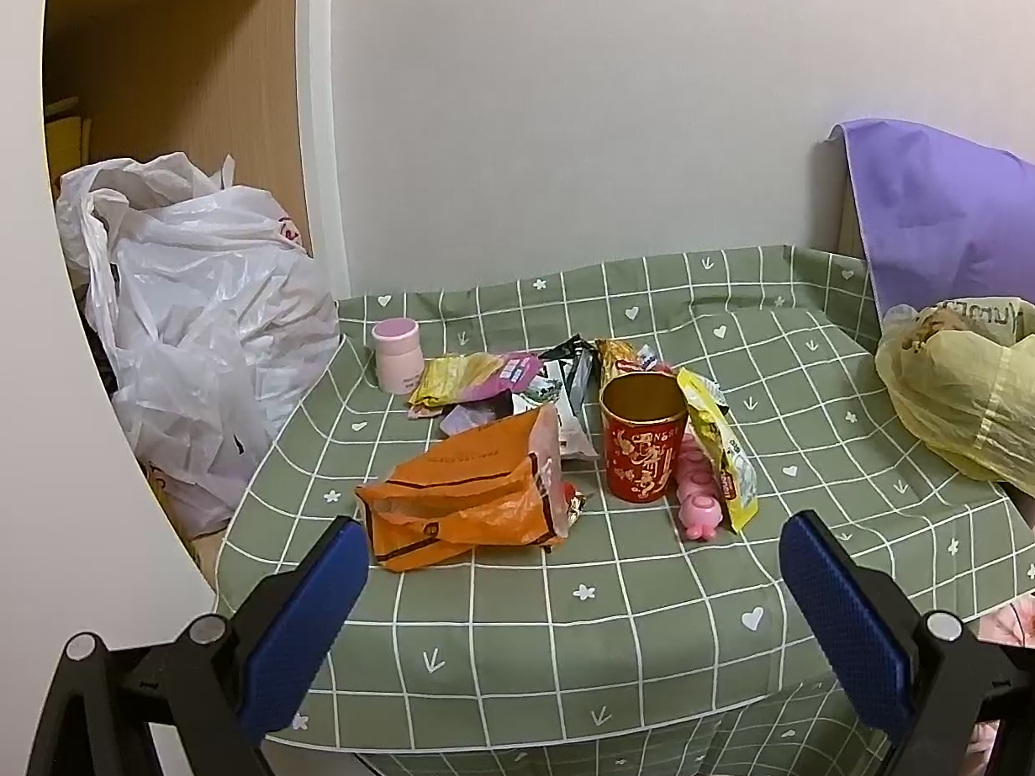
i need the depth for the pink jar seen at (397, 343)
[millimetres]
481 millimetres.
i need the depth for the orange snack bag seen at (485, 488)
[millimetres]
291 millimetres.
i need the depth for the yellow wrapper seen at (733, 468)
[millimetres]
336 millimetres.
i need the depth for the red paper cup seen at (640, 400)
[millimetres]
375 millimetres.
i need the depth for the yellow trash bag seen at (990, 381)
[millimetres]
313 millimetres.
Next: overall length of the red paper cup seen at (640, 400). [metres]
0.096 metres.
